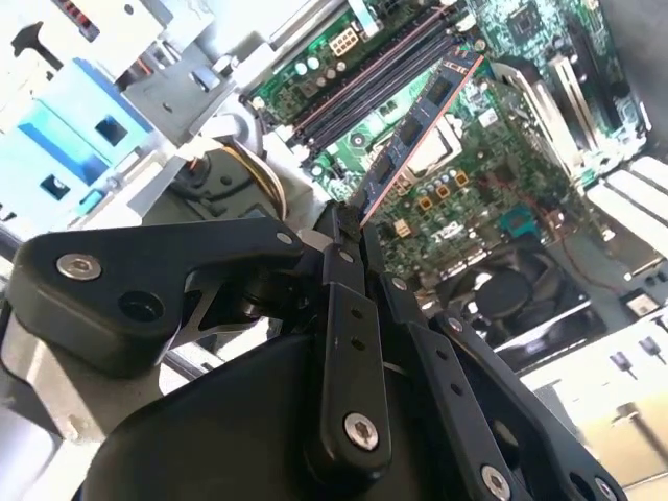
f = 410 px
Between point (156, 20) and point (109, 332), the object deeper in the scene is point (156, 20).
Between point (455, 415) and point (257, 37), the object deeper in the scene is point (257, 37).
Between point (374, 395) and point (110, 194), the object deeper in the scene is point (110, 194).
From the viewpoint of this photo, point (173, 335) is 69 mm away.
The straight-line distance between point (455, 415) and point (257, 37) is 318 mm.
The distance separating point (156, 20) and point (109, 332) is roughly 152 mm.
